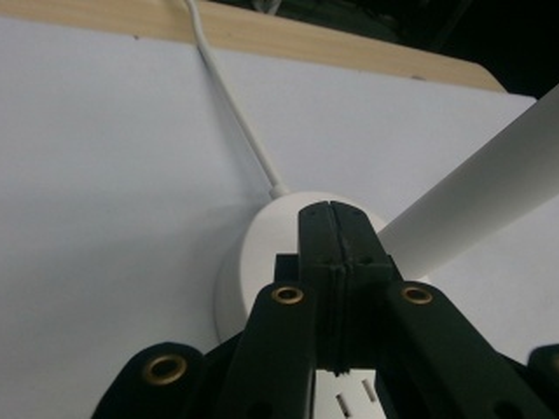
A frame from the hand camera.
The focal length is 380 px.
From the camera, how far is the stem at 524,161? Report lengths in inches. The camera is 3.6 in from the stem at 524,161.
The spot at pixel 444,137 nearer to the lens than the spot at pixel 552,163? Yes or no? no
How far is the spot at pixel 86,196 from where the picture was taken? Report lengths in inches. Roughly 6.3 in.
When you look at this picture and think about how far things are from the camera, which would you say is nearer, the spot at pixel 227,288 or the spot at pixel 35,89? The closer one is the spot at pixel 227,288.
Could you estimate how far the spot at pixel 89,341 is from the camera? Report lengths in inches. Maybe 5.2 in.
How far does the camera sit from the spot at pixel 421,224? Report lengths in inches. That's 4.6 in.
